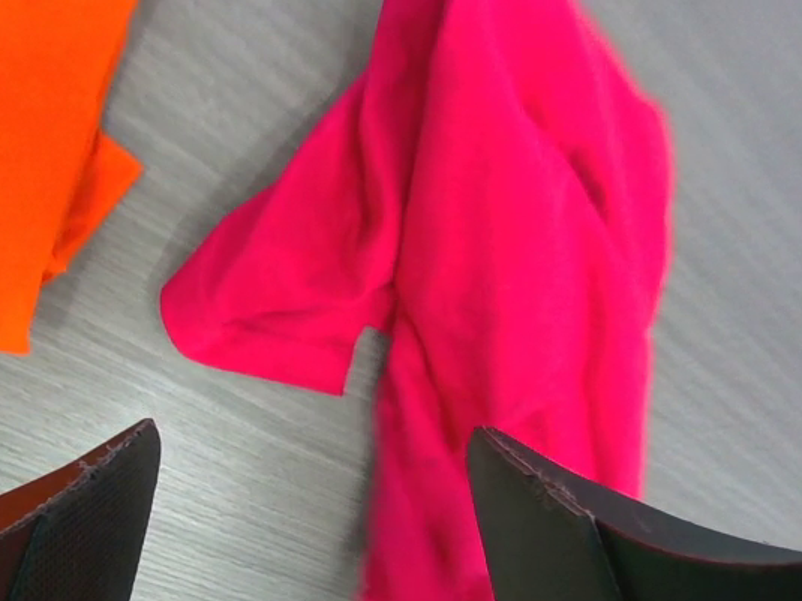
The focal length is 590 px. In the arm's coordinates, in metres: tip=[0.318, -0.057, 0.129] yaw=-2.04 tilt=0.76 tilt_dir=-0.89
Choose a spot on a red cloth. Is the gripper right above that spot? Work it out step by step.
Red cloth: pixel (471, 209)
Where the gripper would land: (223, 358)
Gap right in the picture ≈ 0.096 m
Gap up in the picture ≈ 0.062 m
Picture right, in the arm's axes = (cos(yaw), sin(yaw)) = (cos(-2.04), sin(-2.04)) = (-0.452, -0.892)
Picture up, in the arm's axes = (-sin(yaw), cos(yaw)) = (0.892, -0.452)
Move = gap right · picture right + gap up · picture up = 0.096 · (-0.452, -0.892) + 0.062 · (0.892, -0.452) = (0.012, -0.114) m
Goal = tip + move = (0.318, -0.057) + (0.012, -0.114) = (0.330, -0.171) m
Length of the move = √(0.012² + (-0.114)²) = 0.115 m
Lined up (within 0.02 m)? 0.115 ≥ 0.02, so no
